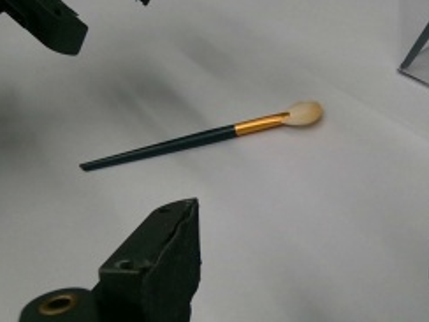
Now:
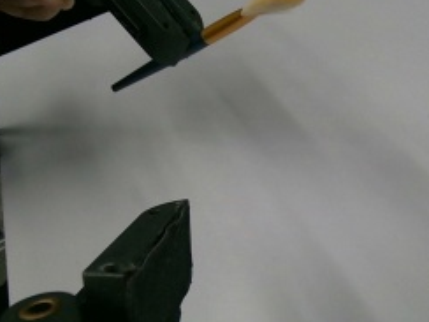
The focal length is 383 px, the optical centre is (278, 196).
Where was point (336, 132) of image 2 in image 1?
[242, 75]
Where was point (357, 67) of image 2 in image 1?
[262, 23]
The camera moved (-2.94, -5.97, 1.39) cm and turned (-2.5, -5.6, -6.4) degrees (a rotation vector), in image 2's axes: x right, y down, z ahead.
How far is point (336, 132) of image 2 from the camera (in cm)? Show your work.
In image 1: (242, 75)
Lens distortion: small
Corrected for the turn = (242, 75) rotated by (2.5, 5.6, 6.4) degrees = (294, 56)
Disparity in y = 56 − 132 = -76 px
Pixels from centre = 56 − 196 = -140 px
Depth = (focal length × move down − pixels from centre × move ahead) ÷ disparity = (383 × (-5.97) − (-140) × 1.39) ÷ (-76) = (-2286.51 − (-194.6)) ÷ (-76) = -2091.91 ÷ (-76) = 27.5 cm
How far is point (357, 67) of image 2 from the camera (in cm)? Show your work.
In image 1: (262, 23)
Lens distortion: small
Corrected for the turn = (262, 23) rotated by (2.5, 5.6, 6.4) degrees = (320, 3)
Disparity in y = 3 − 67 = -64 px
Pixels from centre = 3 − 196 = -193 px
Depth = (focal length × move down − pixels from centre × move ahead) ÷ disparity = (383 × (-5.97) − (-193) × 1.39) ÷ (-64) = (-2286.51 − (-268.27)) ÷ (-64) = -2018.24 ÷ (-64) = 31.5 cm
